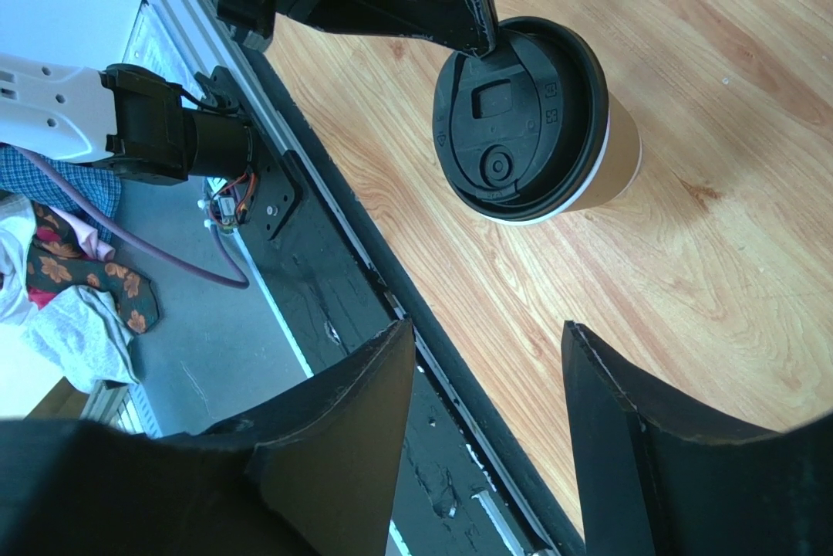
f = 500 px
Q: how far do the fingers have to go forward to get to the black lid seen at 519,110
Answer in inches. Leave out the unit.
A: 4.2
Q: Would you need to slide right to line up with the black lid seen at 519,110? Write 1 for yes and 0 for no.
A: 1
